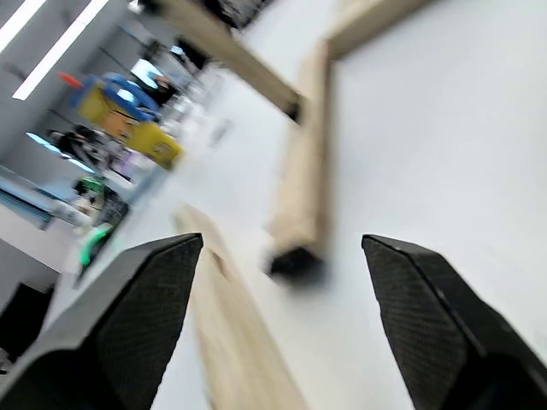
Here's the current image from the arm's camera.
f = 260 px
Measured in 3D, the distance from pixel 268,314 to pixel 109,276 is 4.0 inches.
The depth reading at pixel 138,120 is 21.6 inches.
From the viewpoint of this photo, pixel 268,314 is 5.9 inches away.
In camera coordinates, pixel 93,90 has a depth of 19.7 inches.
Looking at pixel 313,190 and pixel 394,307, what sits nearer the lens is pixel 394,307.
